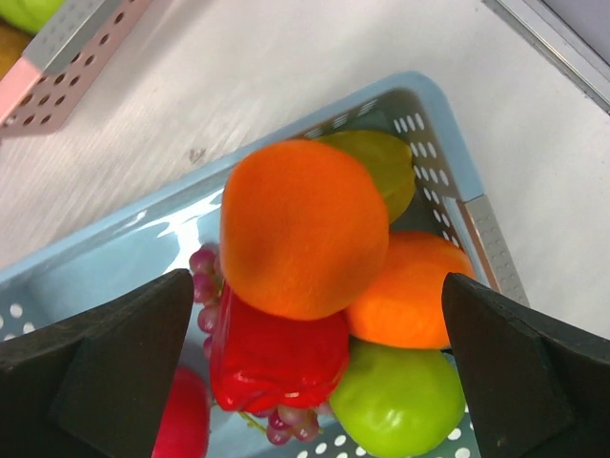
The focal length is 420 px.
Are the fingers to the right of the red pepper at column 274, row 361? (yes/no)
Yes
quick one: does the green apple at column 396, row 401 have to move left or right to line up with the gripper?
left
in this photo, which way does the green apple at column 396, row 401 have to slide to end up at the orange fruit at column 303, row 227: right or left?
left
